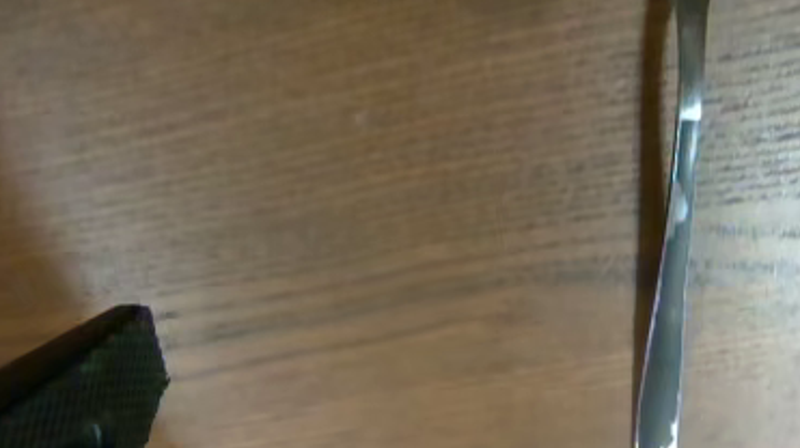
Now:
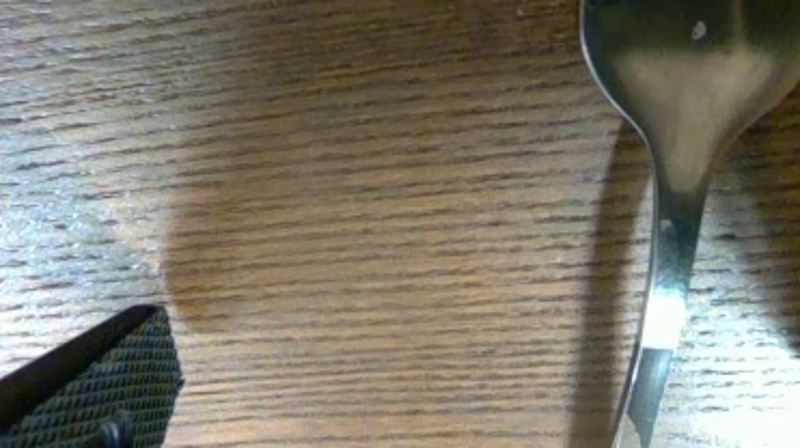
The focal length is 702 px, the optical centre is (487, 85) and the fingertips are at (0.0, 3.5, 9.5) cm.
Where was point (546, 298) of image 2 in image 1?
[615, 117]
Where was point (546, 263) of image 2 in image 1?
[613, 90]
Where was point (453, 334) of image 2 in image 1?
[556, 155]
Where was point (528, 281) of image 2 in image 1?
[602, 104]
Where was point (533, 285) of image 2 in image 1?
[606, 107]
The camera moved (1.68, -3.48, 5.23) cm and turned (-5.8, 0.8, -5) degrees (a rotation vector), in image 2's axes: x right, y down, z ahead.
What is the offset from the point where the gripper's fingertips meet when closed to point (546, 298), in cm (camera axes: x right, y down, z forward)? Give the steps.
In image 1: (615, 117)
Lens distortion: small
Corrected for the turn = (615, 117) rotated by (5.8, -0.8, 5) degrees = (605, 57)
Shift in y = 57 - 298 = -241 px
Pixels from centre = 57 - 85 = -28 px
Depth = (focal length * move down - pixels from centre * move ahead) / shift = (702 * (-3.48) - (-28) * 5.23) / (-241) = (-2442.96 - (-146.44)) / (-241) = -2296.52 / (-241) = 9.5 cm
Right of the camera = (x - centre x) * depth / focal length = (546 - 487) * 9.5 / 702 = 0.8 cm
Down from the camera = (y - centre y) * depth / focal length = (298 - 85) * 9.5 / 702 = 2.9 cm
Offset = (right, down, depth) - fingertips = (0.8, 2.9, 9.5) - (0.0, 3.5, 9.5) = (0.8, -0.6, 0.0) cm
Between the fingers? yes
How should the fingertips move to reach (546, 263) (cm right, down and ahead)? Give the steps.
In image 1: (613, 90)
Lens distortion: small
Corrected for the turn = (613, 90) rotated by (5.8, -0.8, 5) degrees = (606, 29)
Shift in y = 29 - 263 = -234 px
Pixels from centre = 29 - 85 = -56 px
Depth = (focal length * move down - pixels from centre * move ahead) / shift = (702 * (-3.48) - (-56) * 5.23) / (-234) = (-2442.96 - (-292.88)) / (-234) = -2150.08 / (-234) = 9.2 cm
Right of the camera = (x - centre x) * depth / focal length = (546 - 487) * 9.2 / 702 = 0.8 cm
Down from the camera = (y - centre y) * depth / focal length = (263 - 85) * 9.2 / 702 = 2.3 cm
Offset = (right, down, depth) - fingertips = (0.8, 2.3, 9.2) - (0.0, 3.5, 9.5) = (0.8, -1.2, -0.3) cm
Between the fingers? maybe
